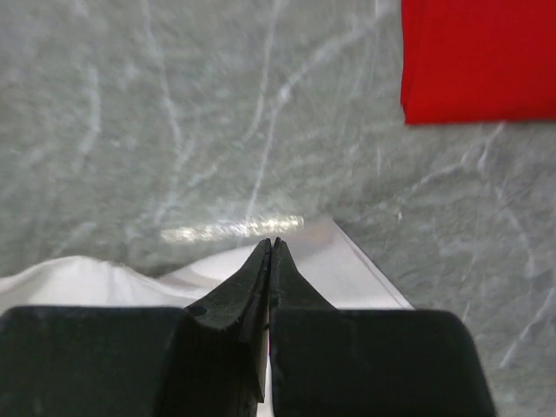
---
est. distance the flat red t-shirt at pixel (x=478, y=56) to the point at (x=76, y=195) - 0.493 m
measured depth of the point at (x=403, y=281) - 0.328 m
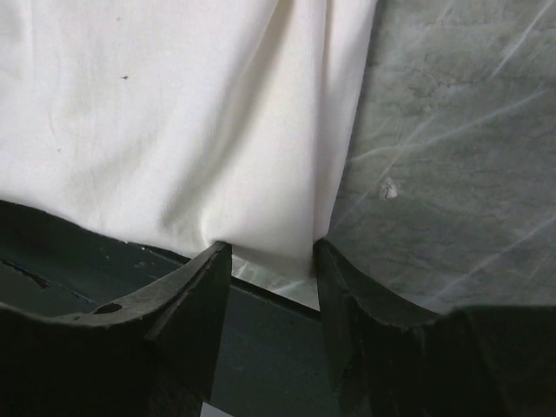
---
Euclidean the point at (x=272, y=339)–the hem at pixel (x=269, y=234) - 0.075 m
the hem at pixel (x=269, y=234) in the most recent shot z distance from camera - 0.142 m
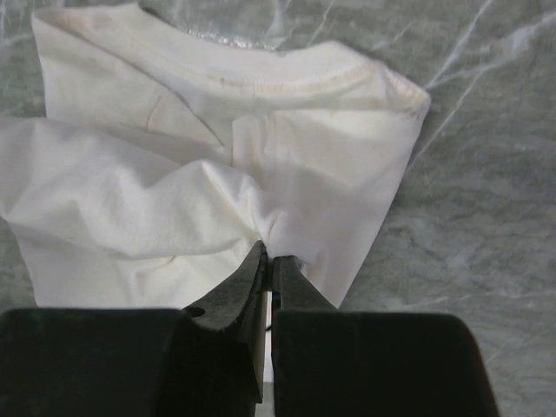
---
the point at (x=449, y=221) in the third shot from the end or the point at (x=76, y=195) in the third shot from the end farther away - The point at (x=76, y=195) in the third shot from the end
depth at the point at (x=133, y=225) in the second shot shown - 0.156 m
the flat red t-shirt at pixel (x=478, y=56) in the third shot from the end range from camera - 0.311 m
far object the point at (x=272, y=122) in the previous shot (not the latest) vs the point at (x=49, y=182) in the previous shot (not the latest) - The point at (x=49, y=182) in the previous shot (not the latest)
